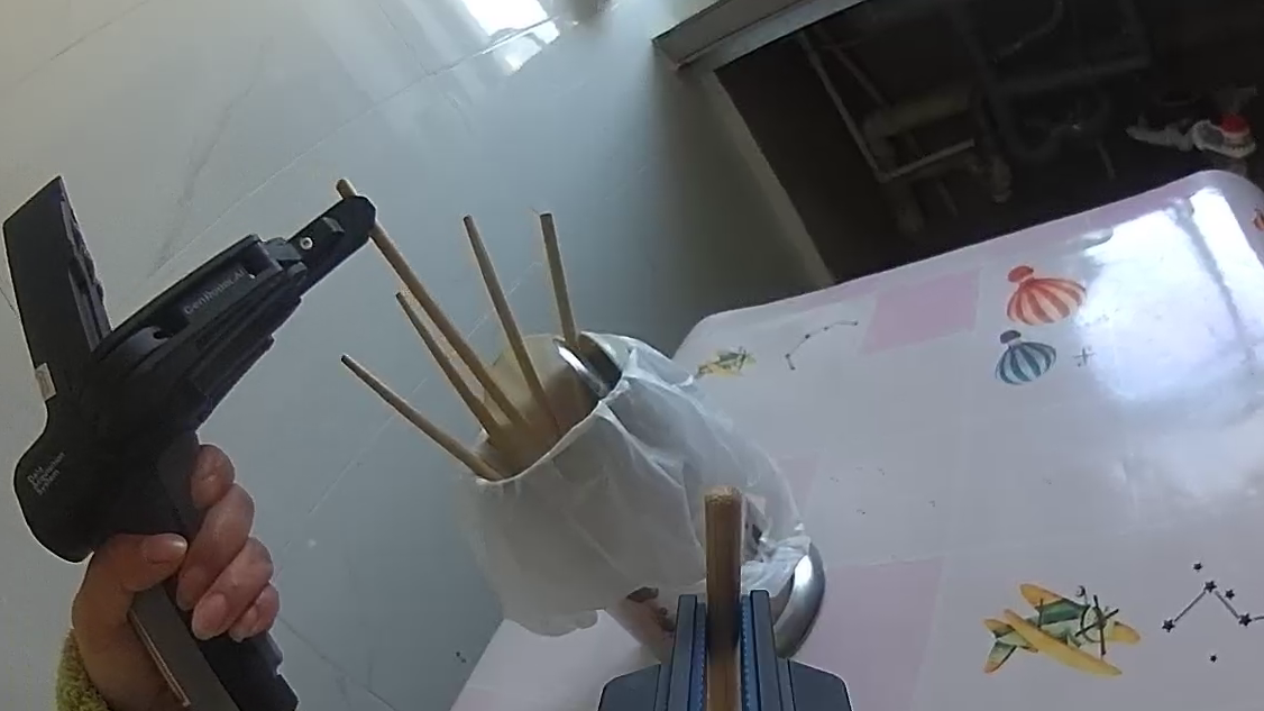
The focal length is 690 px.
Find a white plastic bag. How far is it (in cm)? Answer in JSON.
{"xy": [593, 526], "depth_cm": 27.5}
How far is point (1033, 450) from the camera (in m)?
0.36
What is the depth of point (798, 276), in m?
1.40
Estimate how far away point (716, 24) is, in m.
1.04
